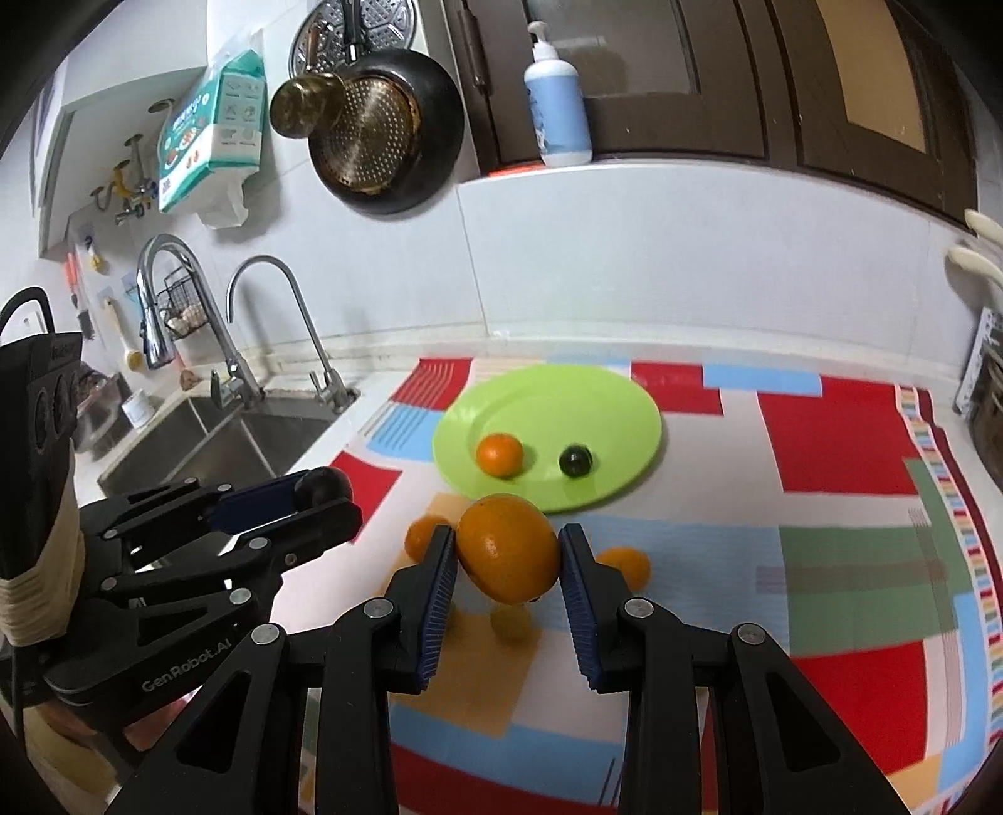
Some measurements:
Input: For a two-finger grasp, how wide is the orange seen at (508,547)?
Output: Around 1.1 inches, I'd say.
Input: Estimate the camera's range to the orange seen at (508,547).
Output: 4.0 inches from the camera.
